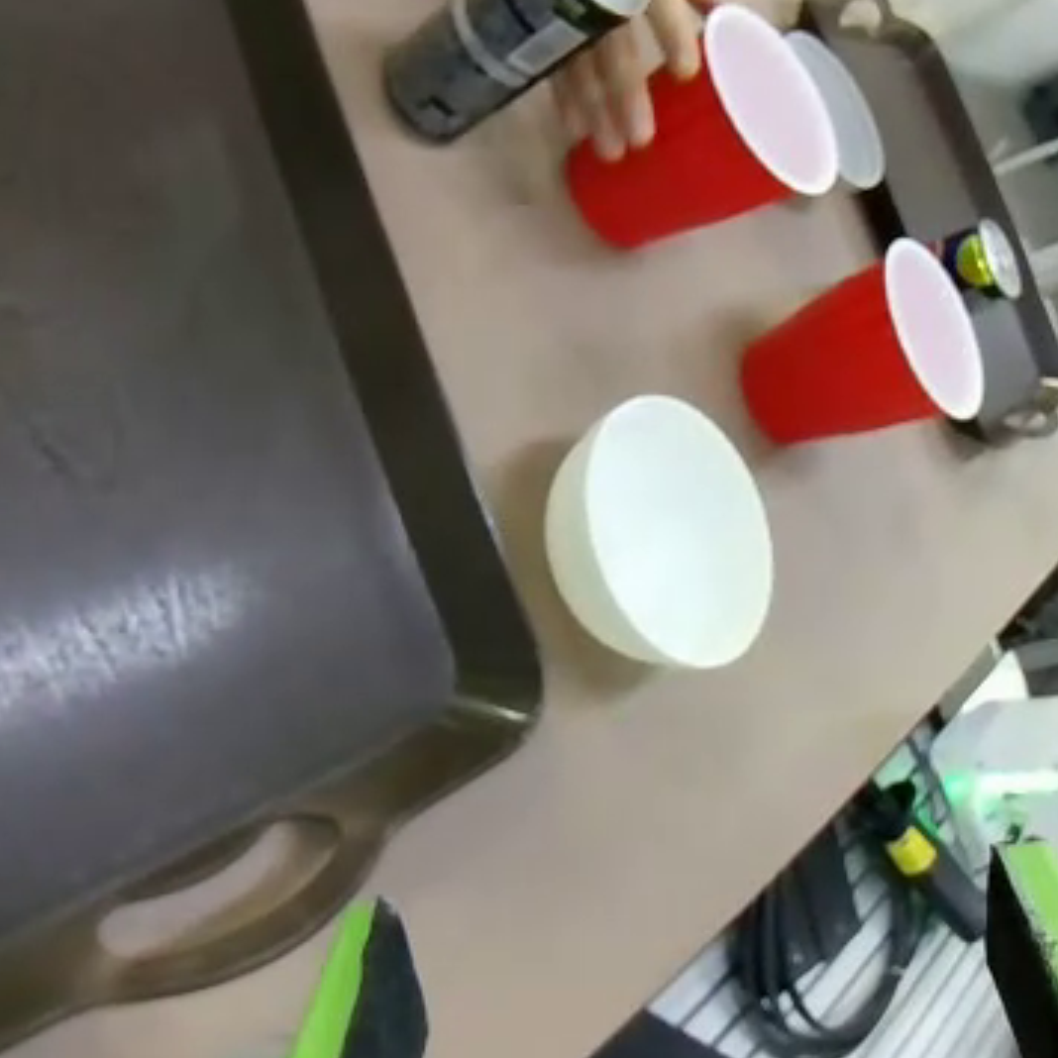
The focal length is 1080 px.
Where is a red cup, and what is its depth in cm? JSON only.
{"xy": [744, 132], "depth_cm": 45.2}
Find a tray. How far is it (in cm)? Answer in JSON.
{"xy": [102, 563], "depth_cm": 29.0}
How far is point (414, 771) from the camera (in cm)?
34.3
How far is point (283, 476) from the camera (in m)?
0.350
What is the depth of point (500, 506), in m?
0.428
